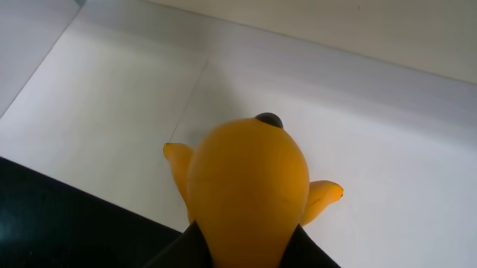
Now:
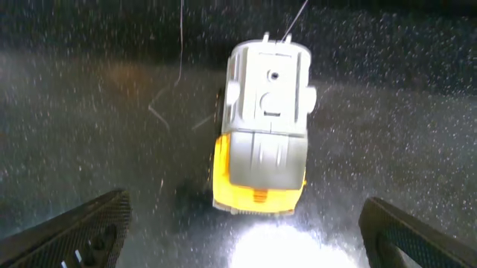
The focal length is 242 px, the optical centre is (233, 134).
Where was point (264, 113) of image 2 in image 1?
out of view
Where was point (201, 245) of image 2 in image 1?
out of view
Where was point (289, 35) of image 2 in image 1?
out of view
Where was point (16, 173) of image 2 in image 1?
out of view
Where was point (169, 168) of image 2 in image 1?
out of view
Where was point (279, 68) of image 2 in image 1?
out of view
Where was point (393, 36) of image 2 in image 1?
out of view
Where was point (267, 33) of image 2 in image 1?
out of view
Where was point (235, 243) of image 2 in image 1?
out of view
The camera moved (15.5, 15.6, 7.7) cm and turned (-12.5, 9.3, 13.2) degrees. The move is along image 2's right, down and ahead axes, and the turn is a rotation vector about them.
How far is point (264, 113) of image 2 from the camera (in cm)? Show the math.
Match in image 1: out of view, so can't triangulate
Estimated depth ≈ 12.6 cm
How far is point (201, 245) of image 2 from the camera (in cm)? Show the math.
Match in image 1: out of view, so can't triangulate
Estimated depth ≈ 17.8 cm
